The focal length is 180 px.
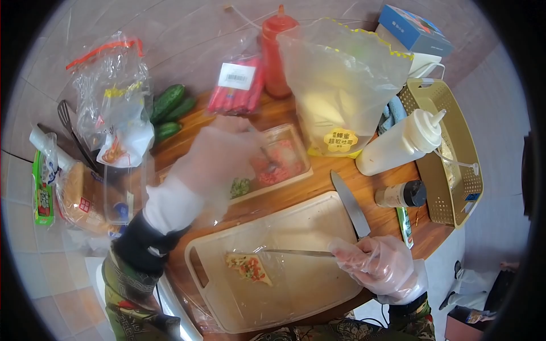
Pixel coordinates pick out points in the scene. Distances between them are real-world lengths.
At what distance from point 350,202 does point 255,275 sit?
0.22 metres

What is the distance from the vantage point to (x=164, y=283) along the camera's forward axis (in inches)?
10.56

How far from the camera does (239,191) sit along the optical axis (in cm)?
30.1

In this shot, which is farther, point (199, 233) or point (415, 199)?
point (199, 233)

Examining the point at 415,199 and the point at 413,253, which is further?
the point at 413,253

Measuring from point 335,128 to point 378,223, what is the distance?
8.43 inches

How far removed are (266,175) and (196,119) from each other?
7.98 inches

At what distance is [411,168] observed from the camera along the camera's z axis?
0.31 meters

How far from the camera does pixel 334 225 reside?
30.0 cm

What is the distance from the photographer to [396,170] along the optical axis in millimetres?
317

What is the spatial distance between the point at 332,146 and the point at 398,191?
0.14 meters

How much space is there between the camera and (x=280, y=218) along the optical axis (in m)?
0.31

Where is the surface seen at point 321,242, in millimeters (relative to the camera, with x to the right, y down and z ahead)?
(97, 123, 294)

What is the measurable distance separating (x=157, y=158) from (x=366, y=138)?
418mm

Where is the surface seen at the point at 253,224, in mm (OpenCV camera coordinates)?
(-28, 89, 307)

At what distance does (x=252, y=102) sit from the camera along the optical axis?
0.32m

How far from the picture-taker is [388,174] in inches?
12.42

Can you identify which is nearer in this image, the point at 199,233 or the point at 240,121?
the point at 240,121

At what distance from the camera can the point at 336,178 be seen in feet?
1.04

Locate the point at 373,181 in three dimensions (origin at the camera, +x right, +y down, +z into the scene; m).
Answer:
(0.217, 0.013, 0.315)

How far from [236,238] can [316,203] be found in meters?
0.16
